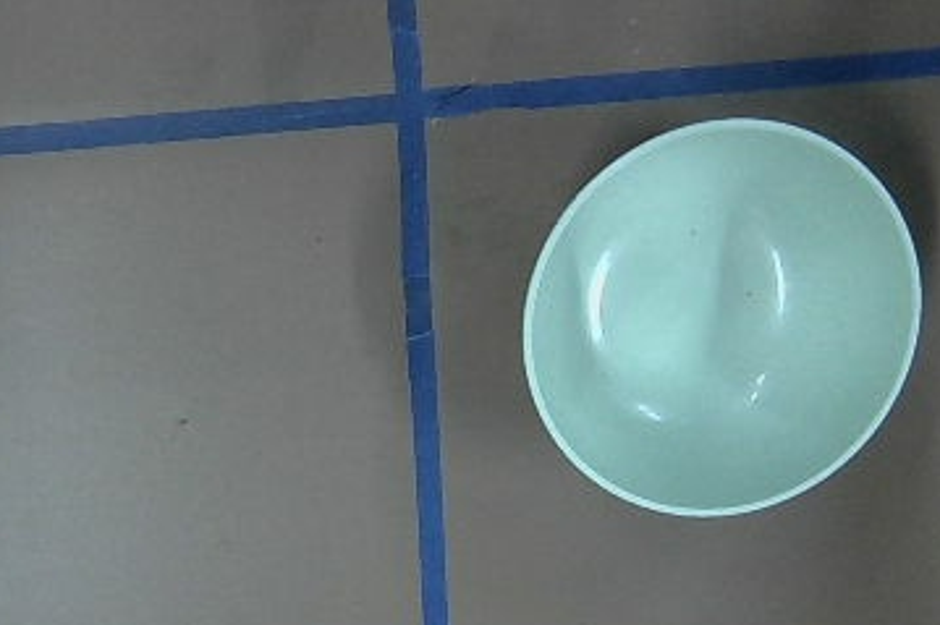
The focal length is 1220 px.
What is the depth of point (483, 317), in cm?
46.3
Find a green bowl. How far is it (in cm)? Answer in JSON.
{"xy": [726, 286], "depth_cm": 45.7}
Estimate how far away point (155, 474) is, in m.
0.475
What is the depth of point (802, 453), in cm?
43.5
